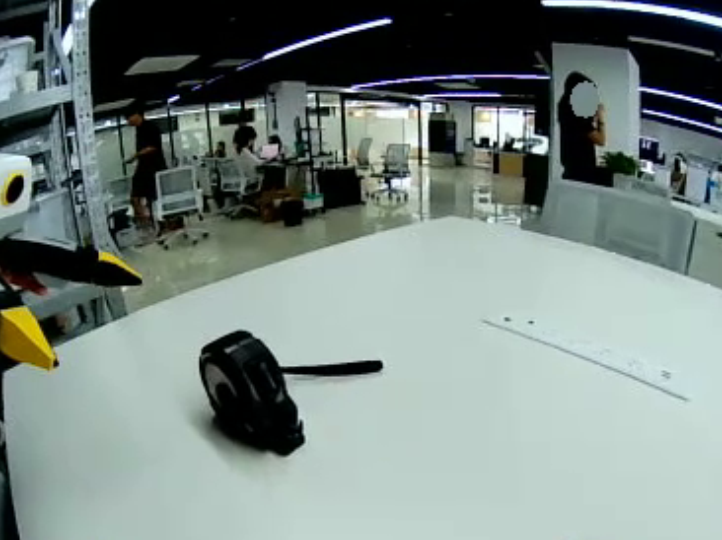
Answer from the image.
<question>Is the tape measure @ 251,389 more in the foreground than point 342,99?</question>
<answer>Yes</answer>
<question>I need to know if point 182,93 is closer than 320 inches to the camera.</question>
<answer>Yes</answer>
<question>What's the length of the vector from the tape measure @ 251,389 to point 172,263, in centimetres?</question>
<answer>Between the tape measure @ 251,389 and point 172,263, the distance is 356.7 centimetres.</answer>
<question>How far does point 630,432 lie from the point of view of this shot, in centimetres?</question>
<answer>Point 630,432 is at a depth of 31.3 centimetres.</answer>
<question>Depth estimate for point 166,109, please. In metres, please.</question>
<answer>The distance between the lens and point 166,109 is 5.481 metres.</answer>
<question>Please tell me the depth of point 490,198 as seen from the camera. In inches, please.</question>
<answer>The z-distance from the camera to point 490,198 is 202.6 inches.</answer>
